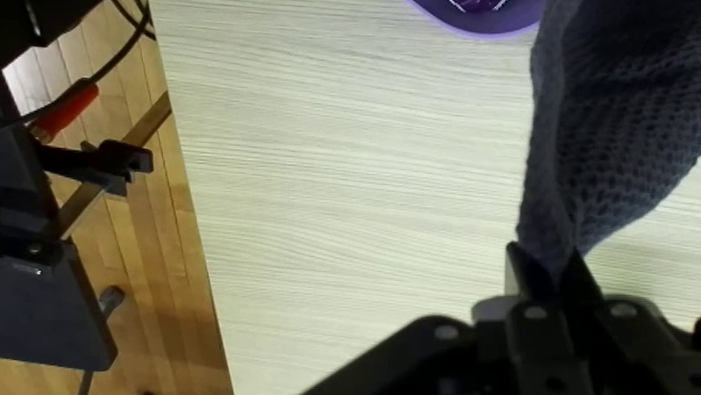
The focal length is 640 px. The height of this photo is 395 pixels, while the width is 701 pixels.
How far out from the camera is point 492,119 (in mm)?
479

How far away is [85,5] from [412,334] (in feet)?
2.108

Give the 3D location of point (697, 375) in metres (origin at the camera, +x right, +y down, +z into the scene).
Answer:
(0.053, 0.027, 0.092)

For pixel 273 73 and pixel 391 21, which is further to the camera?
pixel 273 73

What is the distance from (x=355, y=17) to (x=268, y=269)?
0.923 feet

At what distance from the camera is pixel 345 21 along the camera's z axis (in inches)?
17.97

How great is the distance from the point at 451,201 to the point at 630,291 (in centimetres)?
19.0

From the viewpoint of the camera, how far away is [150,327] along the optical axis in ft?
6.756

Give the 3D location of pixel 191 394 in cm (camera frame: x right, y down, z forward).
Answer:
(-54.0, 67.9, 226.8)

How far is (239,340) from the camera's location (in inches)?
28.38

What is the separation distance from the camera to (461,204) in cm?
53.7

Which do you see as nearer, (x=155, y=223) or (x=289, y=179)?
(x=289, y=179)

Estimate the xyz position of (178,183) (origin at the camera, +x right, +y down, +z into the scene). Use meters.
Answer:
(-0.417, -0.032, 1.638)

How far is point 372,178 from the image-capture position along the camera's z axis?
539 mm

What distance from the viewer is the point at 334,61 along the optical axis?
47.7 centimetres

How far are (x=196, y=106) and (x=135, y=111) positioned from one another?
1.065 metres

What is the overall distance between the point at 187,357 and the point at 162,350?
79 mm

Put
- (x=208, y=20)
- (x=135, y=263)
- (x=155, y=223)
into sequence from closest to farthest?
1. (x=208, y=20)
2. (x=155, y=223)
3. (x=135, y=263)

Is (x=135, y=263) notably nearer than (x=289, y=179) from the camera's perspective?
No

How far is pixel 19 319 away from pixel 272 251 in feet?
0.747

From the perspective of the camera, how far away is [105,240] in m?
1.837

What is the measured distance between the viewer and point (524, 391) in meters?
0.091

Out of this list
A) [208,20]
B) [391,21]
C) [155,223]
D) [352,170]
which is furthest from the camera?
[155,223]
